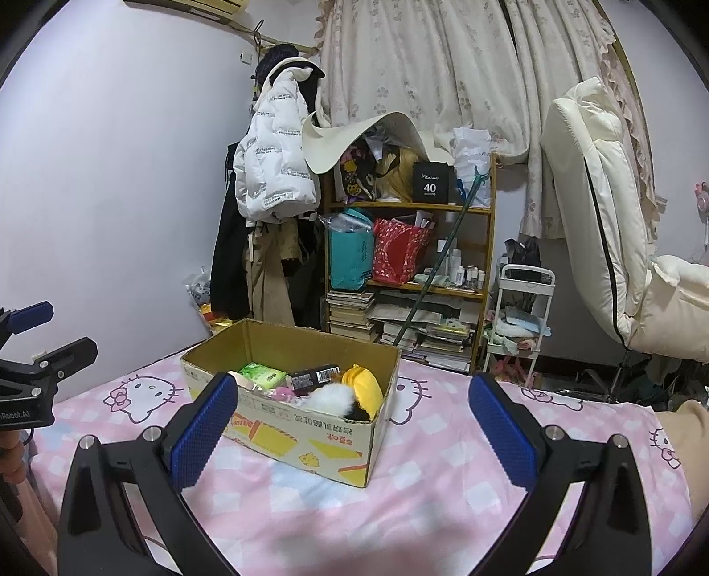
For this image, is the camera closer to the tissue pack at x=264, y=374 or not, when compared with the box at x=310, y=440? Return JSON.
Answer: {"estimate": false}
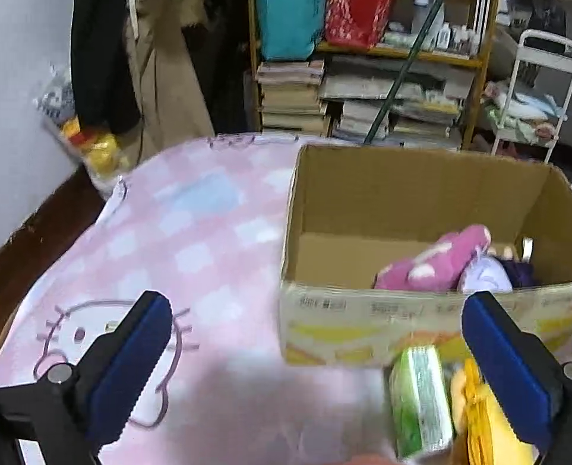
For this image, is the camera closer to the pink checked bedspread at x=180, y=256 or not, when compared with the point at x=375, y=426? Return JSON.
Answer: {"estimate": false}
